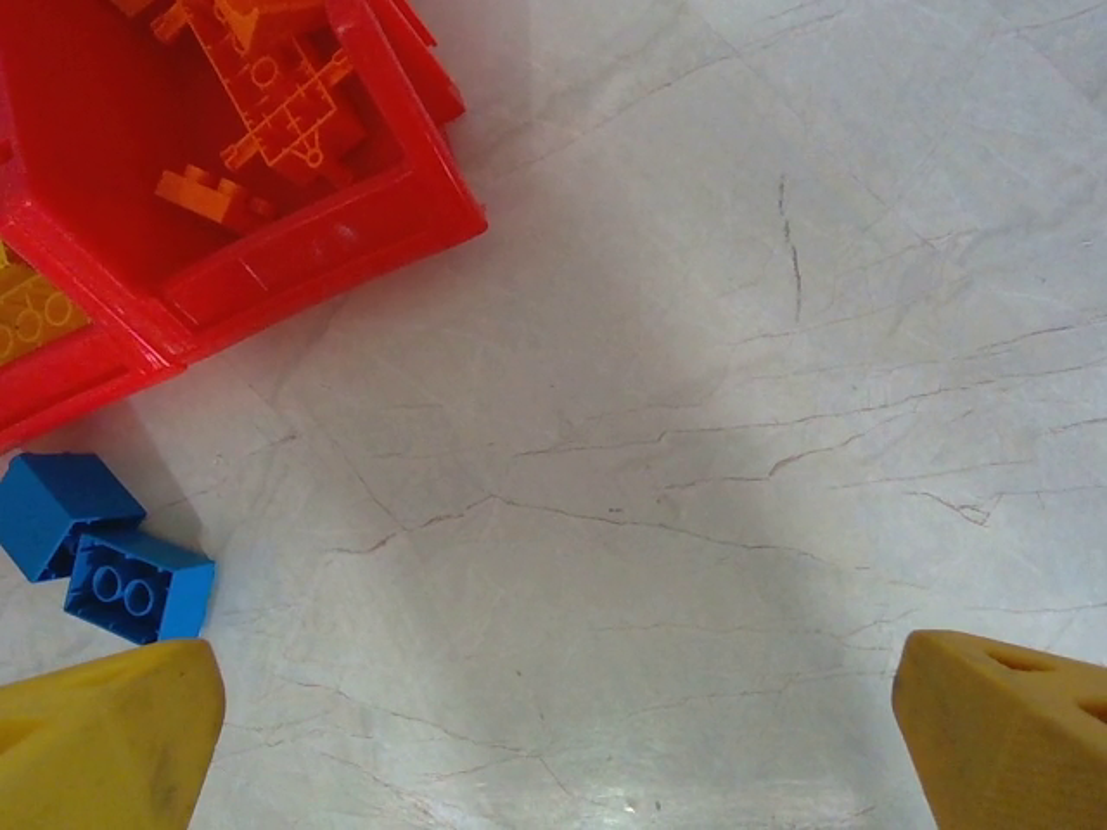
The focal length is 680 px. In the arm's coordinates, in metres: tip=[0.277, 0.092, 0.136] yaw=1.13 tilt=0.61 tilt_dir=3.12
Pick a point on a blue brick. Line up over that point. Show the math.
Blue brick: at (140, 587)
Where the gripper would land: (665, 563)
Gap right in the image: about -0.191 m
Gap up in the image: about -0.012 m
Image right, in the arm's axes = (cos(yaw), sin(yaw)) = (cos(1.13), sin(1.13)) = (0.427, 0.904)
Image up, in the arm's axes = (-sin(yaw), cos(yaw)) = (-0.904, 0.427)
Move = gap right * image right + gap up * image up = -0.191 * (0.427, 0.904) + (-0.012) * (-0.904, 0.427) = (-0.071, -0.178) m
Target = tip + move = (0.277, 0.092) + (-0.071, -0.178) = (0.206, -0.086) m
Length of the move = sqrt((-0.071)^2 + (-0.178)^2) = 0.192 m
Already lined up (within 0.02 m)? 0.192 >= 0.02, so no
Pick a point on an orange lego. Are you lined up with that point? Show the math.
Orange lego: at (220, 199)
Where the gripper would land: (665, 563)
Gap right in the image: about -0.137 m
Gap up in the image: about 0.120 m
Image right, in the arm's axes = (cos(yaw), sin(yaw)) = (cos(1.13), sin(1.13)) = (0.427, 0.904)
Image up, in the arm's axes = (-sin(yaw), cos(yaw)) = (-0.904, 0.427)
Move = gap right * image right + gap up * image up = -0.137 * (0.427, 0.904) + 0.120 * (-0.904, 0.427) = (-0.167, -0.073) m
Target = tip + move = (0.277, 0.092) + (-0.167, -0.073) = (0.110, 0.019) m
Length of the move = sqrt((-0.167)^2 + (-0.073)^2) = 0.182 m
Lined up (within 0.02 m)? 0.182 >= 0.02, so no
